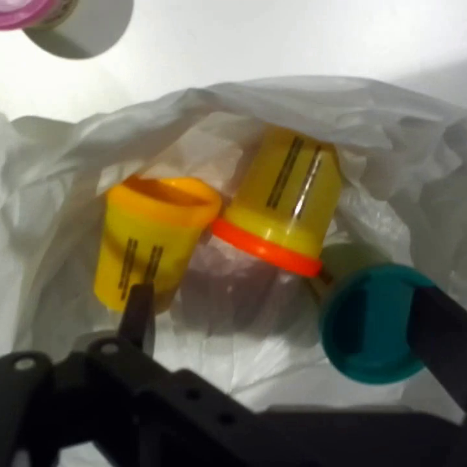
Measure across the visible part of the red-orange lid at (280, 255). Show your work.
True size ~ 4.8 cm
Edge pixels: (211, 226), (319, 272)
Size in the image = sqrt((319 - 211)**2 + (272 - 226)**2) = 117 px
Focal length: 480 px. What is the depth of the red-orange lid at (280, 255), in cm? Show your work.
Depth = focal length * true size / size in the image = 480 * 4.8 / 117 = 19.7 cm
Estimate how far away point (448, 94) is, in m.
0.218
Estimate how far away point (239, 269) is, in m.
0.237
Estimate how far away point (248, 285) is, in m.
0.240
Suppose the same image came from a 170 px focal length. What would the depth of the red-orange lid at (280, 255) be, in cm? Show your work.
Depth = focal length * true size / size in the image = 170 * 4.8 / 117 = 7.0 cm
